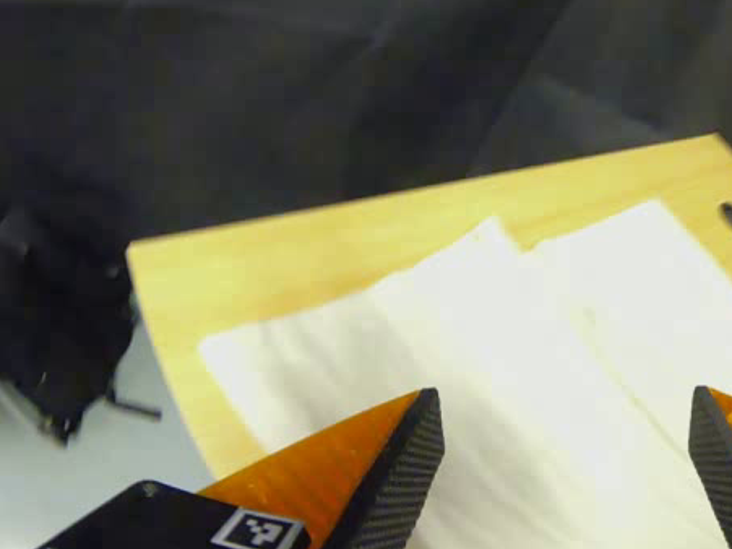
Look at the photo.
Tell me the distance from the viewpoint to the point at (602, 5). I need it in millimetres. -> About 597 millimetres.
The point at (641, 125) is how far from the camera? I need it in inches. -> Roughly 26.5 inches.
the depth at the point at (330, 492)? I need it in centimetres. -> 11.2 centimetres from the camera.
